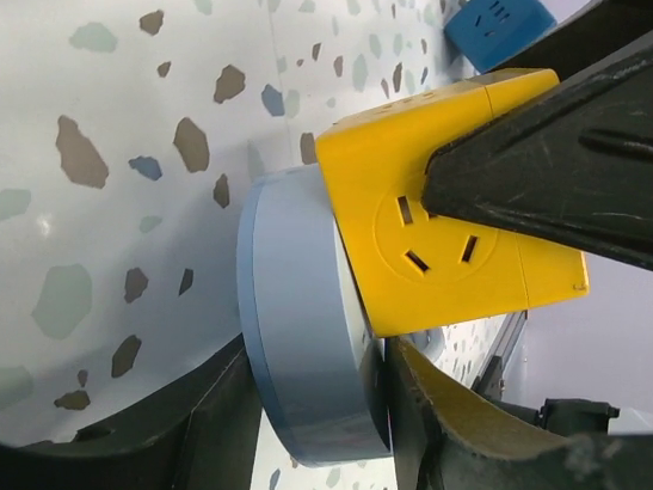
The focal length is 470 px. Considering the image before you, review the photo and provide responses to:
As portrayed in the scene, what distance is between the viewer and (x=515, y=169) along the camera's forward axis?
0.328ft

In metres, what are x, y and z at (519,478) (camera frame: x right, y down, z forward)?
(0.018, 0.021, 0.041)

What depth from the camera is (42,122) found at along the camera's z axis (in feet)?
0.41

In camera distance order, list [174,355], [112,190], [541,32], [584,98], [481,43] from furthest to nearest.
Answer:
[481,43], [541,32], [174,355], [112,190], [584,98]

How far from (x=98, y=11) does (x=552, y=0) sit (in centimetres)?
62.0

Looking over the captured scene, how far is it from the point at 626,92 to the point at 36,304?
0.15m

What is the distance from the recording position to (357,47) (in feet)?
0.84

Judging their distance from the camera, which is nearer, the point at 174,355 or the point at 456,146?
the point at 456,146

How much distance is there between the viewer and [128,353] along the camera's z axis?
15.1 cm

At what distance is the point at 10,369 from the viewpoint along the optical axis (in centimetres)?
12.3

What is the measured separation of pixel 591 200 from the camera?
9.8 cm

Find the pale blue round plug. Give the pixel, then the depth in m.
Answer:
[289, 293], 0.112 m

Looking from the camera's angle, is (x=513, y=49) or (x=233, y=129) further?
(x=513, y=49)

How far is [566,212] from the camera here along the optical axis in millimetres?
101

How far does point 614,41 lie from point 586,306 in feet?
2.14

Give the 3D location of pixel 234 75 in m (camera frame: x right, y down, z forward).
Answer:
(-0.035, -0.065, 0.182)

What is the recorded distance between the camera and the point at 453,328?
43.8 cm

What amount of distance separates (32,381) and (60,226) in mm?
43
